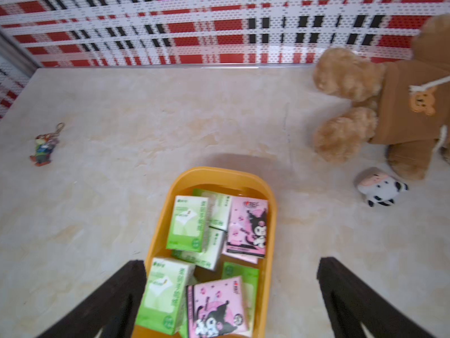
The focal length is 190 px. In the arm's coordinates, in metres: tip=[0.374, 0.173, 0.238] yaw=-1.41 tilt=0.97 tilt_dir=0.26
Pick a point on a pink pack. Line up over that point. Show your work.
Pink pack: at (217, 317)
Spot straight below the gripper: (248, 276)
Error right in the image ≈ -0.038 m
Error up in the image ≈ -0.041 m
Image right, in the arm's axes = (cos(yaw), sin(yaw)) = (cos(-1.41), sin(-1.41)) = (0.160, -0.987)
Image up, in the arm's axes = (-sin(yaw), cos(yaw)) = (0.987, 0.160)
Move = error right × image right + error up × image up = -0.038 × (0.160, -0.987) + (-0.041) × (0.987, 0.160) = (-0.047, 0.031) m
Goal = tip + move = (0.374, 0.173) + (-0.047, 0.031) = (0.327, 0.204) m
Distance to move = √((-0.047)² + 0.031²) = 0.056 m
Lined up already (within 0.02 m)? 0.056 ≥ 0.02, so no
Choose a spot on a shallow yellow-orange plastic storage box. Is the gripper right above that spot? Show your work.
Shallow yellow-orange plastic storage box: at (237, 183)
Spot straight below the gripper: (248, 276)
Error right in the image ≈ -0.011 m
Error up in the image ≈ 0.125 m
Image right, in the arm's axes = (cos(yaw), sin(yaw)) = (cos(-1.41), sin(-1.41)) = (0.160, -0.987)
Image up, in the arm's axes = (-sin(yaw), cos(yaw)) = (0.987, 0.160)
Move = error right × image right + error up × image up = -0.011 × (0.160, -0.987) + 0.125 × (0.987, 0.160) = (0.122, 0.031) m
Goal = tip + move = (0.374, 0.173) + (0.122, 0.031) = (0.496, 0.204) m
Distance to move = √(0.122² + 0.031²) = 0.126 m
Lined up (within 0.02 m)? 0.126 ≥ 0.02, so no
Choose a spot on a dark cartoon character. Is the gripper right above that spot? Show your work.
Dark cartoon character: at (258, 222)
Spot straight below the gripper: (248, 276)
Error right in the image ≈ 0.018 m
Error up in the image ≈ 0.064 m
Image right, in the arm's axes = (cos(yaw), sin(yaw)) = (cos(-1.41), sin(-1.41)) = (0.160, -0.987)
Image up, in the arm's axes = (-sin(yaw), cos(yaw)) = (0.987, 0.160)
Move = error right × image right + error up × image up = 0.018 × (0.160, -0.987) + 0.064 × (0.987, 0.160) = (0.066, -0.008) m
Goal = tip + move = (0.374, 0.173) + (0.066, -0.008) = (0.440, 0.165) m
Distance to move = √(0.066² + (-0.008)²) = 0.066 m
Lined up (within 0.02 m)? 0.066 ≥ 0.02, so no
